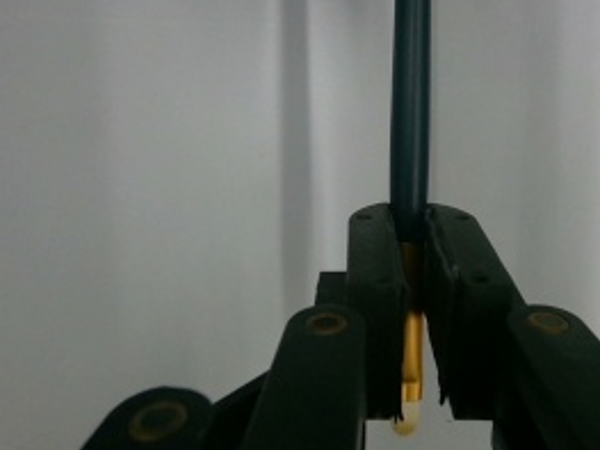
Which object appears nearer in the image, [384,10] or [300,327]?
[300,327]

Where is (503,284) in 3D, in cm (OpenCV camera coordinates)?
(3.0, 0.9, 6.9)

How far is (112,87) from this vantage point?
0.14 meters

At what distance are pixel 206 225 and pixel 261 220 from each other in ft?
0.05

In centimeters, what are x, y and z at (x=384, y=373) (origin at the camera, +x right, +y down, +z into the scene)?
(1.2, 2.2, 7.2)

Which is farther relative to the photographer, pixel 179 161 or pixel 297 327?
pixel 179 161

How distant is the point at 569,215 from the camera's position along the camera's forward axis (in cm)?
15.0

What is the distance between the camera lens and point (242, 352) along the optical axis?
151 mm

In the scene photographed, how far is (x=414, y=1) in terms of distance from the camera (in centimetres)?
7.8

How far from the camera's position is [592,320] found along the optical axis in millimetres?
153

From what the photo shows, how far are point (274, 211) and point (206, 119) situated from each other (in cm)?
3.2

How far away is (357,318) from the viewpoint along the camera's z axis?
6.9cm

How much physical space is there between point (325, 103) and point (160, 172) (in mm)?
50

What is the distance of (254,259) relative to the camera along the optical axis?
0.487 feet

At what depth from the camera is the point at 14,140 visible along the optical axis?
0.14 metres

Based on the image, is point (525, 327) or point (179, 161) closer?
point (525, 327)

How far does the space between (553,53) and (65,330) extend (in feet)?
0.55
